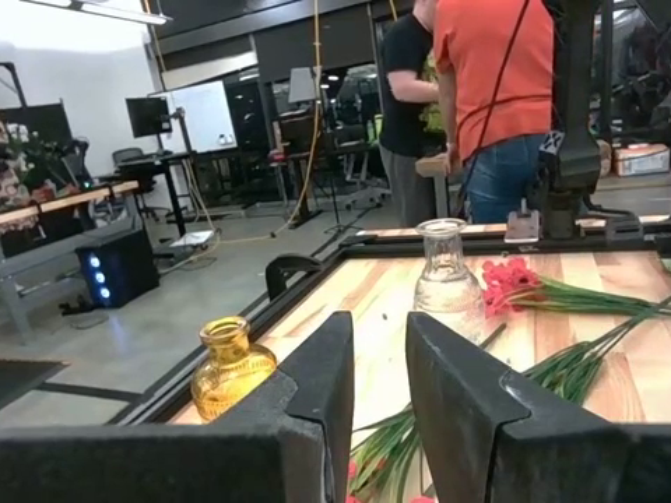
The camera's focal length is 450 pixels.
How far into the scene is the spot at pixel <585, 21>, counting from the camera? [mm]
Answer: About 581 millimetres.
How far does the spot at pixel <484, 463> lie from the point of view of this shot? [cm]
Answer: About 6.1 centimetres.
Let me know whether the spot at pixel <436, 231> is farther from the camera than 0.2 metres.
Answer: Yes.
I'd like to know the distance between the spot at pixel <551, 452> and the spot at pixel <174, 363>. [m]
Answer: About 2.571 metres.
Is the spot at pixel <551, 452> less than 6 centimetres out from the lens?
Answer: Yes.
